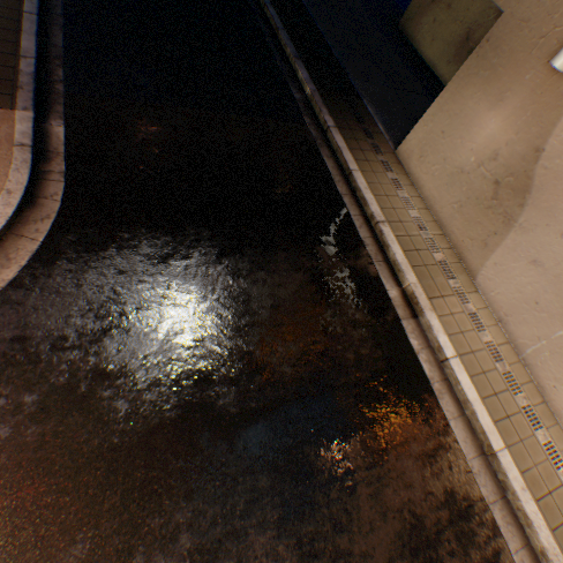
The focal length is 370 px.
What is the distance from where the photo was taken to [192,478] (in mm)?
4116

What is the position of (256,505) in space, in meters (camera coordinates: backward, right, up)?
(-4.21, -0.26, -2.40)

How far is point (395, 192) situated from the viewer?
7853mm

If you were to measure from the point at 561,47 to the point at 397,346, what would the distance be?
5.36m

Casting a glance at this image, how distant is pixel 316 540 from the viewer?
168 inches

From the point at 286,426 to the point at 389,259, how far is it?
3.68m

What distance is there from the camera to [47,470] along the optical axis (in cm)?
371

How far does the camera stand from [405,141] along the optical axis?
27.5 feet

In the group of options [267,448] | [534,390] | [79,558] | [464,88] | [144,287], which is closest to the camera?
[79,558]

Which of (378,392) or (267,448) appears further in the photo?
(378,392)

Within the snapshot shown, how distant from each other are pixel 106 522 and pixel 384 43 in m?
14.7

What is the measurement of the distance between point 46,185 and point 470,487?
719 cm

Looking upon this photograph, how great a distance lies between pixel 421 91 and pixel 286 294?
373 inches

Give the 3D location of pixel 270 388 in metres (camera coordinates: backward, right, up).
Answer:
(-4.91, -0.14, -1.36)

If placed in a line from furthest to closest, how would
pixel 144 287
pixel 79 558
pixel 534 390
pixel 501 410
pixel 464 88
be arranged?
1. pixel 464 88
2. pixel 534 390
3. pixel 501 410
4. pixel 144 287
5. pixel 79 558

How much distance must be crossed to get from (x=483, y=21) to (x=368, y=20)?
13.6 feet

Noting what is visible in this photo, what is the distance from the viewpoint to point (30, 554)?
3.41 meters

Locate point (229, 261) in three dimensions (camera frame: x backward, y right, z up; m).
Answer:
(-5.64, -0.80, 0.33)

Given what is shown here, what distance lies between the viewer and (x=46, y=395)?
13.1ft

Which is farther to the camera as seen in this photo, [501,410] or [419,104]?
[419,104]

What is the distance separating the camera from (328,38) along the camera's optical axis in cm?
1078

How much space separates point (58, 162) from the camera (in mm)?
5383

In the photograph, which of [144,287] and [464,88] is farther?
[464,88]
